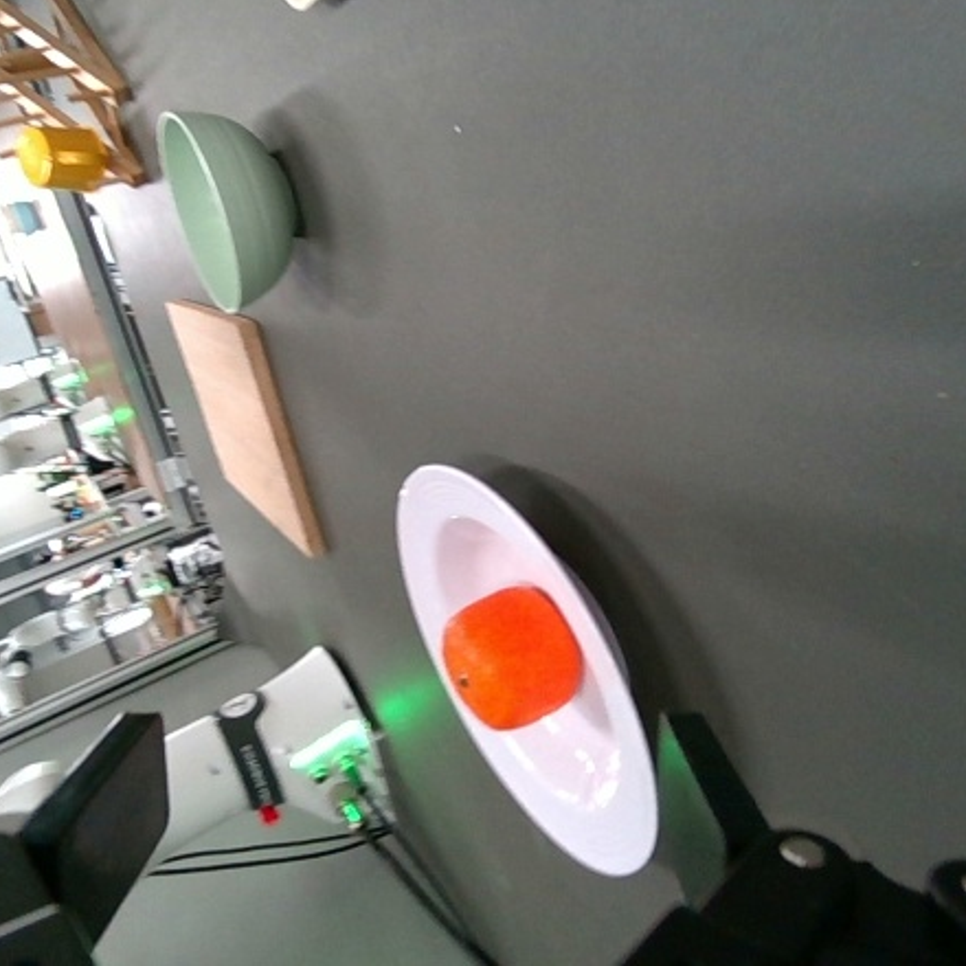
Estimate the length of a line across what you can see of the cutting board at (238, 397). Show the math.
Actual size ≈ 24.6 cm
Edges: (209, 309), (285, 536)
Apparent size = √((285 − 209)² + (536 − 309)²) = 239 px
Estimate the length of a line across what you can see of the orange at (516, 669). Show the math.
Actual size ≈ 6.2 cm
Edges: (481, 599), (540, 717)
Apparent size = √((540 − 481)² + (717 − 599)²) = 132 px
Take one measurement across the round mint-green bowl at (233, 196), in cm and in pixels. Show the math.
Actual size ≈ 11.3 cm
Edges: (205, 115), (264, 292)
Apparent size = √((264 − 205)² + (292 − 115)²) = 187 px
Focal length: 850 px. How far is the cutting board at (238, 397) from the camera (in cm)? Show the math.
Depth = focal length × actual size ÷ apparent size = 850 × 24.6 ÷ 239 = 87.5 cm
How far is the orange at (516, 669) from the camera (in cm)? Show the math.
Depth = focal length × actual size ÷ apparent size = 850 × 6.2 ÷ 132 = 39.9 cm
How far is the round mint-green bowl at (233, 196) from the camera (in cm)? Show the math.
Depth = focal length × actual size ÷ apparent size = 850 × 11.3 ÷ 187 = 51.4 cm
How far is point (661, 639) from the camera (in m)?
0.361
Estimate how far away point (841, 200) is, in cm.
21.5
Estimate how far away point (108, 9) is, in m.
0.814
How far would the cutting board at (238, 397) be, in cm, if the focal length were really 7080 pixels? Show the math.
Depth = focal length × actual size ÷ apparent size = 7080 × 24.6 ÷ 239 = 728.7 cm
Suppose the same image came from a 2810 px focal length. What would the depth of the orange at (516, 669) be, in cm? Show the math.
Depth = focal length × actual size ÷ apparent size = 2810 × 6.2 ÷ 132 = 132.0 cm
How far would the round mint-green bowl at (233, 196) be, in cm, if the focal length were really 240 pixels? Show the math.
Depth = focal length × actual size ÷ apparent size = 240 × 11.3 ÷ 187 = 14.5 cm
